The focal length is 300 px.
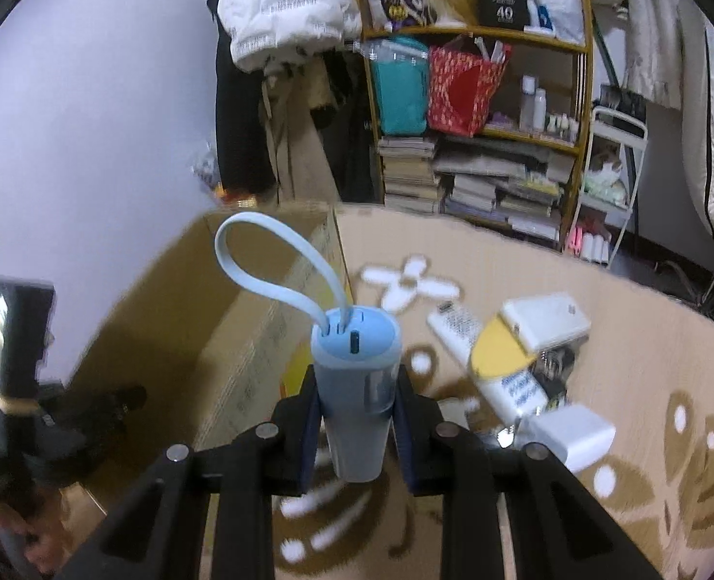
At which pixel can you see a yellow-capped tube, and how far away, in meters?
[508,378], 0.204 meters

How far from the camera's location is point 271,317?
0.496 ft

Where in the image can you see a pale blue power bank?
[357,383]

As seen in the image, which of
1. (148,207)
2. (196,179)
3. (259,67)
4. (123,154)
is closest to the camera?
(259,67)

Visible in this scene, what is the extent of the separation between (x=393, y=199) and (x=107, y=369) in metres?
1.018

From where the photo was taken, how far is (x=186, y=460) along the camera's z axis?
0.202 ft

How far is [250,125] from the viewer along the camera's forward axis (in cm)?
81.0

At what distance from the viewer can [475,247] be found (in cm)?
35.4

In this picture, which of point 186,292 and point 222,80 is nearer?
point 186,292

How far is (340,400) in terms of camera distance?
0.317 ft

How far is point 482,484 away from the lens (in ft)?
0.177

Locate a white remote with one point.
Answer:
[459,329]

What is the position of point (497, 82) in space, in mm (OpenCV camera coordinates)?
(384, -570, 608)

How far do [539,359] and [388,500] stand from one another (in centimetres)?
16.4

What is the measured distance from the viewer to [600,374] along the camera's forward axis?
201mm

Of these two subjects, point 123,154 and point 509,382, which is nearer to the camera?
point 509,382

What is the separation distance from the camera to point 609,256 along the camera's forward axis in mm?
756

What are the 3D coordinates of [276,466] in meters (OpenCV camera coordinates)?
(-0.021, 0.046, 0.067)

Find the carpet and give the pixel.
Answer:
[624, 363]

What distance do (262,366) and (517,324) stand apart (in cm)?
19.3

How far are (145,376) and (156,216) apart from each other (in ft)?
3.152

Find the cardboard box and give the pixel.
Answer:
(240, 324)
